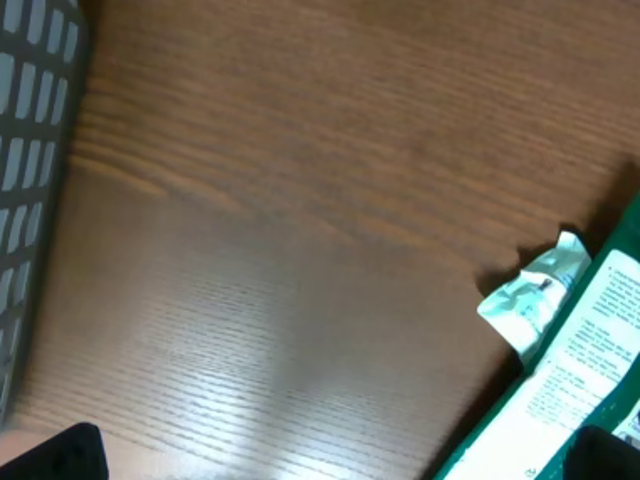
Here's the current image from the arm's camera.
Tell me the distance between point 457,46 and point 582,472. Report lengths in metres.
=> ~0.322 m
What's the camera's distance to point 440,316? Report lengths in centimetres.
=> ~38.0 cm
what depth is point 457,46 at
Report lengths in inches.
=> ~14.2 in
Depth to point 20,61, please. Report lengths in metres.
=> ~0.263 m
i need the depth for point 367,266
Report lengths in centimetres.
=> ~37.6 cm
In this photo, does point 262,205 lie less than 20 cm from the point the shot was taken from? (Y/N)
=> N
